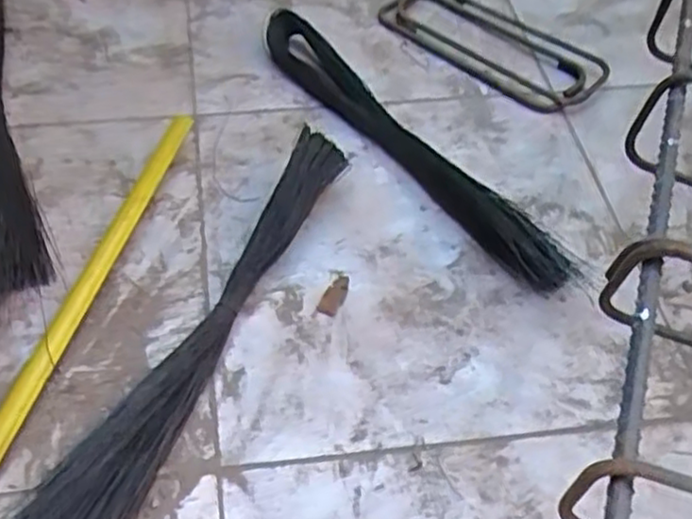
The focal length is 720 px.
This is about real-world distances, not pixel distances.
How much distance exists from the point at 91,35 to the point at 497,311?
556 mm

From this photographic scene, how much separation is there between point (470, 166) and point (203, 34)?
0.363m

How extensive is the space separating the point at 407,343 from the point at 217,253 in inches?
7.54

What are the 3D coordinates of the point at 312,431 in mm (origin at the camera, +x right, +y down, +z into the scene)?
(-27, 135, 562)

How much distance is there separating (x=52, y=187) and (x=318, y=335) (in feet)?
0.985

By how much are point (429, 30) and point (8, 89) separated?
0.493m

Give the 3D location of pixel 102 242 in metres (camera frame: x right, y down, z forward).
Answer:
(-0.221, -0.015, 0.647)

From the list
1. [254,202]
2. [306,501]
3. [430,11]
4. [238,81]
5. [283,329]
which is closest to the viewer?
[306,501]

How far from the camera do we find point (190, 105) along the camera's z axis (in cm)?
79.2

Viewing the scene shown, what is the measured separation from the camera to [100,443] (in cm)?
51.9

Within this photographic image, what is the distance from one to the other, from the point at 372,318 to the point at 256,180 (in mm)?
195

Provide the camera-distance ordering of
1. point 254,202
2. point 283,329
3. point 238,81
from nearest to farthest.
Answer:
point 283,329 → point 254,202 → point 238,81

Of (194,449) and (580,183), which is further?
(580,183)

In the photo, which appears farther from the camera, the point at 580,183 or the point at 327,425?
the point at 580,183

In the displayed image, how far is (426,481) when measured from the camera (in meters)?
0.544

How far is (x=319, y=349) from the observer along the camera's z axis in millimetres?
610

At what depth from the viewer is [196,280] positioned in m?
0.638

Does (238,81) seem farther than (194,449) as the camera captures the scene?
Yes

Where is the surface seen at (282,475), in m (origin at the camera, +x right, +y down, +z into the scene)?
(-0.048, 0.164, 0.541)

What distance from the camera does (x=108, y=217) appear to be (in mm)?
672

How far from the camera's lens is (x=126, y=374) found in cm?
57.9

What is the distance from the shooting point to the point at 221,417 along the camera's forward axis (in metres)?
0.562

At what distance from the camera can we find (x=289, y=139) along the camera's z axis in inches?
30.43
